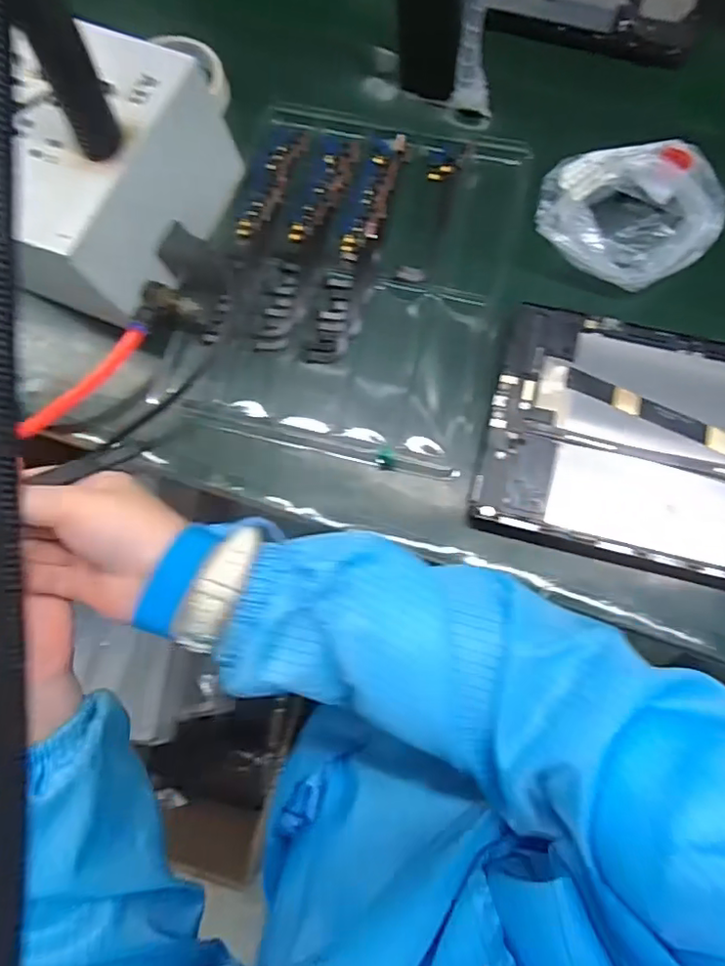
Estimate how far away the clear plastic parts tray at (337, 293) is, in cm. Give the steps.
Edge pixels: (405, 118), (325, 451)
Real size ≈ 25.5 cm
Apparent size = √((405 − 325)² + (451 − 118)²) = 342 px
Focal length ≈ 590 px
Distance = focal length × real size / apparent size = 590 × 25.5 / 342 = 44.0 cm
